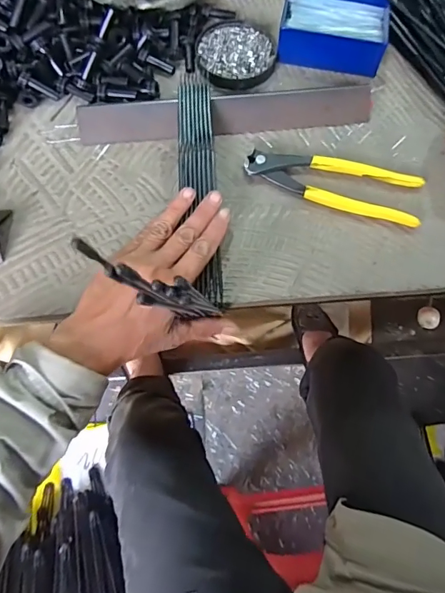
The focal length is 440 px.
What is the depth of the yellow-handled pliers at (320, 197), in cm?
40.3
